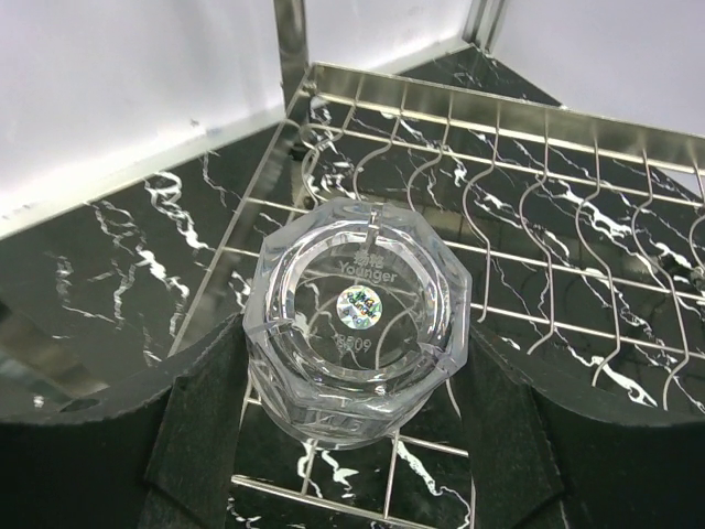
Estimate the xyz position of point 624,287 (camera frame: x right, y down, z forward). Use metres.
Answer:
(0.201, 0.013, 0.321)

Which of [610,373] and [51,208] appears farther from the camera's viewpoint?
[51,208]

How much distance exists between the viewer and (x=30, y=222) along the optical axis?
320mm

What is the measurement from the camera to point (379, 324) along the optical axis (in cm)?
11.9

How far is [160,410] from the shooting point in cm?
7.2

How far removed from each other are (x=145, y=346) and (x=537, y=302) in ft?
0.88

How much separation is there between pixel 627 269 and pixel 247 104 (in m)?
0.36

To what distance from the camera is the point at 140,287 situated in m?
0.29

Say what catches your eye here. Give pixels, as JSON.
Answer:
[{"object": "clear glass tumbler", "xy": [358, 321]}]

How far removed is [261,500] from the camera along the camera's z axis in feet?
0.75

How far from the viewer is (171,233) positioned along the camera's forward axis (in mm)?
322

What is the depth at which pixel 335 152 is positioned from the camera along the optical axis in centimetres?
38.0

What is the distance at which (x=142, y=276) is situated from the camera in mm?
300

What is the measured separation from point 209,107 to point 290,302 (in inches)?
12.84

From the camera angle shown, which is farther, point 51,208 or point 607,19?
point 607,19

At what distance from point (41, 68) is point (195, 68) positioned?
10.7 cm

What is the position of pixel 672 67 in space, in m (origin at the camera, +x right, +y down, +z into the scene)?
(0.297, -0.190, 0.402)

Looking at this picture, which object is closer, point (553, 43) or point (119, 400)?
point (119, 400)
